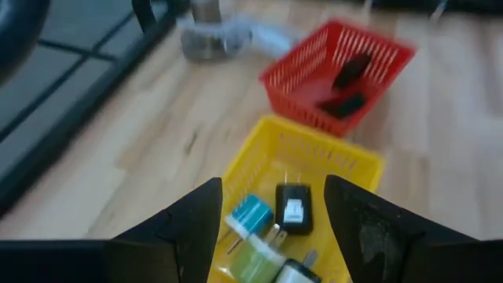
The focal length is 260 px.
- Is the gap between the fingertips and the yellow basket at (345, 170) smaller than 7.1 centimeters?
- nope
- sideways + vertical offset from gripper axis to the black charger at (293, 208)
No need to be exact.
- The alignment correction needed for the black charger at (293, 208) in the gripper's frame is 2 centimeters to the right and 7 centimeters down.
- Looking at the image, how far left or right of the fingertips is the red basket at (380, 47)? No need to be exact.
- About 14 centimeters to the right.
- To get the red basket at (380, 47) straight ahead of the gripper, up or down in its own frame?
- To aim directly at the red basket at (380, 47), the end effector must shift, in its own frame, up.
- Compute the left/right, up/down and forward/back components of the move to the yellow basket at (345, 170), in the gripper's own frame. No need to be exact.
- Move the gripper 7 centimeters to the right, 5 centimeters down and 12 centimeters forward.
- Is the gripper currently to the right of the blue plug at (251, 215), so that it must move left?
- yep
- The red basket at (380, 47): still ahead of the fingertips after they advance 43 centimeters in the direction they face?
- nope
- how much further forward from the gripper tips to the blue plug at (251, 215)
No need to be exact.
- The blue plug at (251, 215) is 9 centimeters ahead.
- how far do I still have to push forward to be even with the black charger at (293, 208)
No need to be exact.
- I'd say 9 centimeters.
